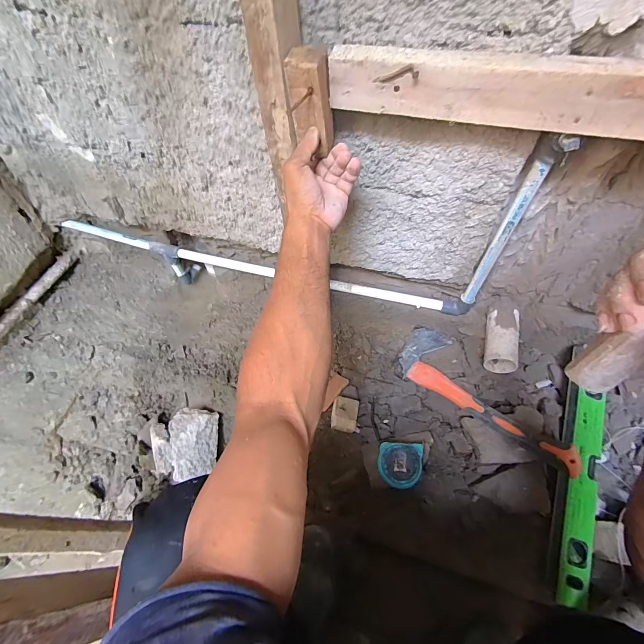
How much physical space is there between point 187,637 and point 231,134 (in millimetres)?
604

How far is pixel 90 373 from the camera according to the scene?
843mm

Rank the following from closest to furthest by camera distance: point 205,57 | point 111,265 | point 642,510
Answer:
point 642,510
point 205,57
point 111,265

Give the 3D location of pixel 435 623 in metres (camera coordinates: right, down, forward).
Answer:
(0.195, 0.515, 0.572)

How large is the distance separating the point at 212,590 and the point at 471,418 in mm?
585

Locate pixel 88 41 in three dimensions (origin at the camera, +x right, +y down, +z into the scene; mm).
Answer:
(-344, -413, 494)

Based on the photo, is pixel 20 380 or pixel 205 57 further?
pixel 20 380

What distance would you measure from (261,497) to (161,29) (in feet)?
1.924

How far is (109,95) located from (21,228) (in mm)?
525

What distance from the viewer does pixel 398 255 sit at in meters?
0.646

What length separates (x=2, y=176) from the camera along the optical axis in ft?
2.561

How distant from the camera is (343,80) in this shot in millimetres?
400

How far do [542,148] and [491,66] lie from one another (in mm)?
143

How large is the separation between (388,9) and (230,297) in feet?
2.349

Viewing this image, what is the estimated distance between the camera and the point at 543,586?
1.863 feet

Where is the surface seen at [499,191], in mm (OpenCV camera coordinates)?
(257, -189, 486)

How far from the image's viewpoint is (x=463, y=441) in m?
0.668

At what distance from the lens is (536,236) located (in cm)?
57.5

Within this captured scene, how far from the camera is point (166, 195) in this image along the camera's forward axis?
70.8 centimetres

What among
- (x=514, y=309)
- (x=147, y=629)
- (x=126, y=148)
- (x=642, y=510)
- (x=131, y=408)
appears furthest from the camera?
(x=131, y=408)

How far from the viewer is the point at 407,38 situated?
37.9 centimetres

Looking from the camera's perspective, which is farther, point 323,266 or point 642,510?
point 323,266

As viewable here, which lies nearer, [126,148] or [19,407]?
[126,148]
